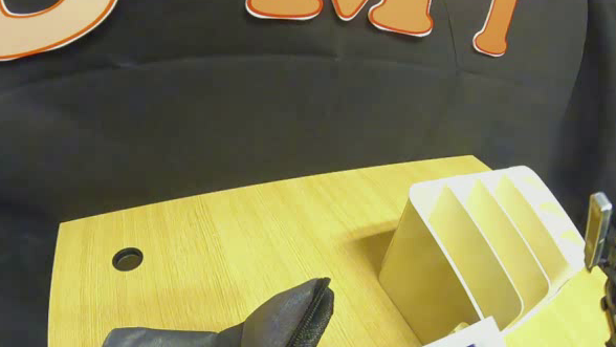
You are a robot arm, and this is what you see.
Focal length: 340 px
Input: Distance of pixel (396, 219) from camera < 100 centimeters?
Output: yes
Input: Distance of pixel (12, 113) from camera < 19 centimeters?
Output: no
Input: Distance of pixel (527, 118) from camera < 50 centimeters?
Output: no
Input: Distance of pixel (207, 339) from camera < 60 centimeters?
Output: yes
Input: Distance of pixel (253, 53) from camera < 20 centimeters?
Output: no
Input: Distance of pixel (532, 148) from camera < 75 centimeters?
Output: no
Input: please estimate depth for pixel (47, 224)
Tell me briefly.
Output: The estimated depth of pixel (47, 224) from the camera is 53.1 centimeters.
